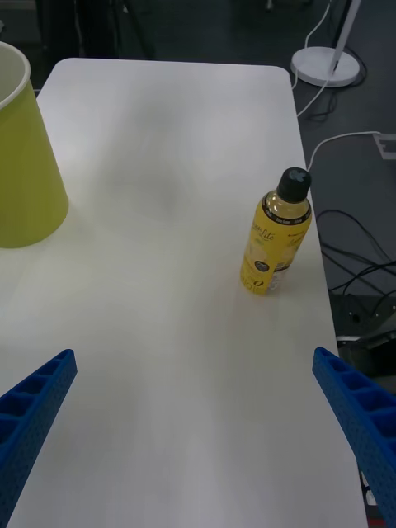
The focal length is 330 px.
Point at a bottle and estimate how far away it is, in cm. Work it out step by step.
Location: (275, 234)
Edges: (253, 219), (301, 242)
Span in the image = sqrt((301 - 253)^2 + (242 - 219)^2) = 53 px
True span: about 5.8 cm
Distance = focal length * true span / span in the image = 330 * 5.8 / 53 = 36.1 cm
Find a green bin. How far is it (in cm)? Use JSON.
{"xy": [25, 166], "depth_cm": 42.4}
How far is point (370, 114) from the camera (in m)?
2.057
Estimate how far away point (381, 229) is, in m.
1.560
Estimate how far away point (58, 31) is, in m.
1.585
